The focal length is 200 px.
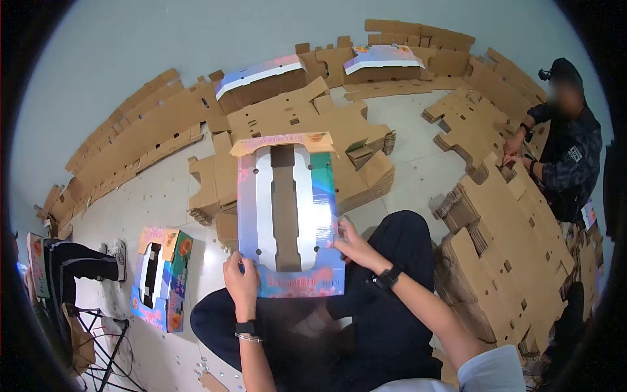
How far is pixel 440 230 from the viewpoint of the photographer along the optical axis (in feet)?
2.035

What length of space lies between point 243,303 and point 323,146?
37.7cm

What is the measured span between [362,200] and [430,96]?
0.940 m

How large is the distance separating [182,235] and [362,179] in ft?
2.213

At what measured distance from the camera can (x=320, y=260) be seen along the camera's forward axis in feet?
1.387

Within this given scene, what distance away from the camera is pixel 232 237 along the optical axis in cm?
55.8

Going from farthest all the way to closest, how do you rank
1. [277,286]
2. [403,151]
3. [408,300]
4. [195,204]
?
1. [403,151]
2. [195,204]
3. [277,286]
4. [408,300]

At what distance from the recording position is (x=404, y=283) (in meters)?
0.330

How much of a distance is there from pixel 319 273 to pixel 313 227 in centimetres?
11.0

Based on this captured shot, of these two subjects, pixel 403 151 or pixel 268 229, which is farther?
pixel 403 151

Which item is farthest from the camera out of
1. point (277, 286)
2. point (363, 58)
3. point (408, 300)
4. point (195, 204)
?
point (363, 58)

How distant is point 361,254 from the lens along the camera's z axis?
1.234 ft

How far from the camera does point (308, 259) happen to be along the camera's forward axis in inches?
17.45

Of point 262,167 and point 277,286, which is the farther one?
point 262,167

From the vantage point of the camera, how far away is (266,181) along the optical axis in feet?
1.570

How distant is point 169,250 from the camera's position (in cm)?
56.9

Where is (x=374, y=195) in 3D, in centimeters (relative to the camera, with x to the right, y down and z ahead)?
(20.7, 1.5, 67.4)

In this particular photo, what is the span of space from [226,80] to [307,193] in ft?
2.596

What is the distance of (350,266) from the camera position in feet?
1.426

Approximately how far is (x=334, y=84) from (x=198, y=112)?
84.2 centimetres

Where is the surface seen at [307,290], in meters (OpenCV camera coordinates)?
(-0.016, 0.227, 0.423)

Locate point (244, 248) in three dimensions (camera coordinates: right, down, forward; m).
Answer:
(-0.167, 0.136, 0.447)

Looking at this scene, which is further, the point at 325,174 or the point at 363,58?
the point at 363,58
